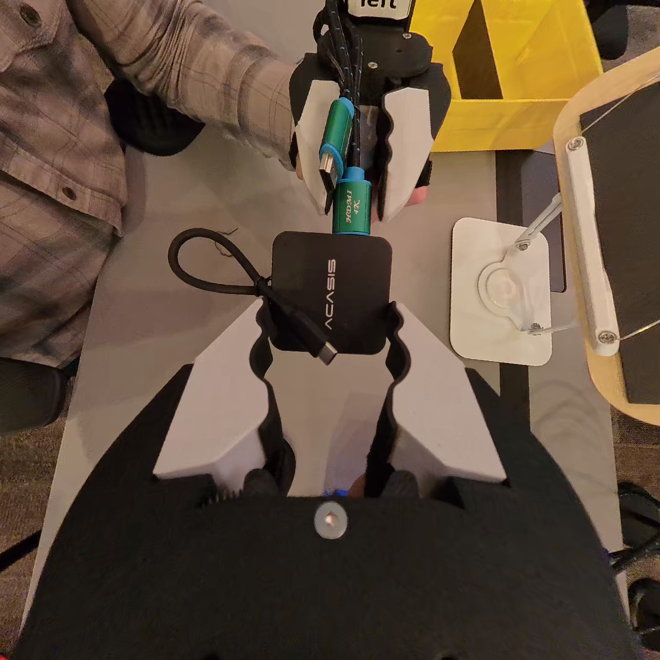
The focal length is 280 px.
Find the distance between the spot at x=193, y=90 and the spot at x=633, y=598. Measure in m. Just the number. 2.080
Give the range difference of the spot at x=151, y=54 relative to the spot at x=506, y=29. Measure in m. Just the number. -0.136
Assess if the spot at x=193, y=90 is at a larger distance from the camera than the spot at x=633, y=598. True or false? false
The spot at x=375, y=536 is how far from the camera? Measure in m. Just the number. 0.047
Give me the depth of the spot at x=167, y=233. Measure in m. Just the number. 0.384
